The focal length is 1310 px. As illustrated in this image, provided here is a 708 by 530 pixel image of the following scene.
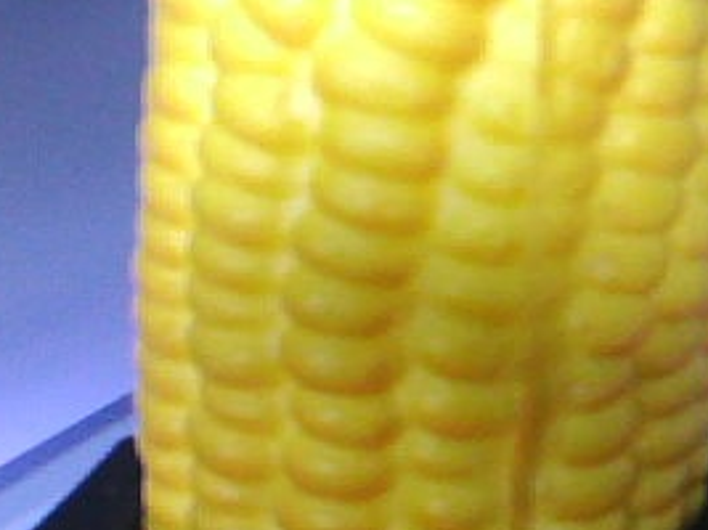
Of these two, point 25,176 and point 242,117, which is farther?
point 25,176

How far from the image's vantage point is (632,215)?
88 mm

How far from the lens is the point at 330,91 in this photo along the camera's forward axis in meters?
0.083

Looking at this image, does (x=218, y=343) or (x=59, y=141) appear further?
(x=59, y=141)

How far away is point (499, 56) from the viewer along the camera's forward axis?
8.2cm

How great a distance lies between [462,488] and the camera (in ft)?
0.290

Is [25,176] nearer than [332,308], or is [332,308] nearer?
[332,308]

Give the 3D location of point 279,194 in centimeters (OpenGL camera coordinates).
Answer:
(-0.5, 0.5, -8.6)

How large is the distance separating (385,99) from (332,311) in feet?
0.047

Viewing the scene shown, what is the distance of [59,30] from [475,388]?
44.1 centimetres

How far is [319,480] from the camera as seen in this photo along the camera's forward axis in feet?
0.291

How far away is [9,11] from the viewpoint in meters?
0.467

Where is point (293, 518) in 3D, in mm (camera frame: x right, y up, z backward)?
(-4, -17, -90)

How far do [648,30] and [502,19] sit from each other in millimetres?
11

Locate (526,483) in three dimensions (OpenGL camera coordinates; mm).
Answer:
(12, -15, -90)

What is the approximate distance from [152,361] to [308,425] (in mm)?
14

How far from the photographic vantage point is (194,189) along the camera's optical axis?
89mm

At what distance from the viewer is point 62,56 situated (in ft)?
1.704

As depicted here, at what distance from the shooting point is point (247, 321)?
88 mm

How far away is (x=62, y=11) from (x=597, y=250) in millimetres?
428
